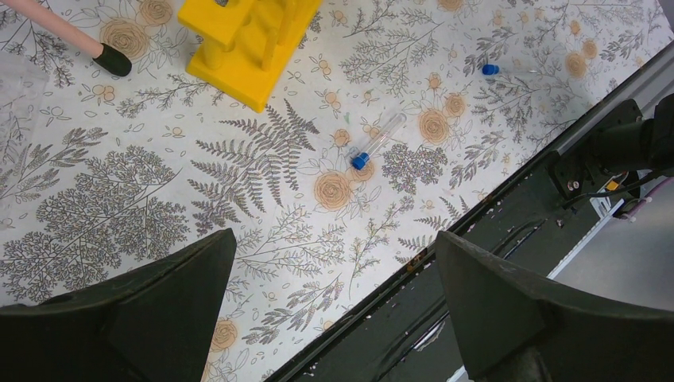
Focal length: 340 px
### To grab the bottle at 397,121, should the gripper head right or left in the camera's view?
right

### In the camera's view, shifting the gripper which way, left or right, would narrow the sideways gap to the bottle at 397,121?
right

